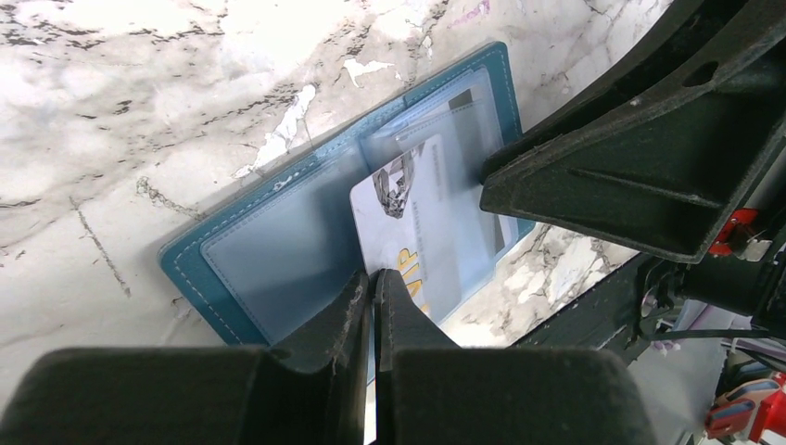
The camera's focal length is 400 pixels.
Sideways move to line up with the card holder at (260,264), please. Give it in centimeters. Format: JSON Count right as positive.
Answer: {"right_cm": -3.8}
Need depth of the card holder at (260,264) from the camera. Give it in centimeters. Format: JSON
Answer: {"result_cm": 13.3}
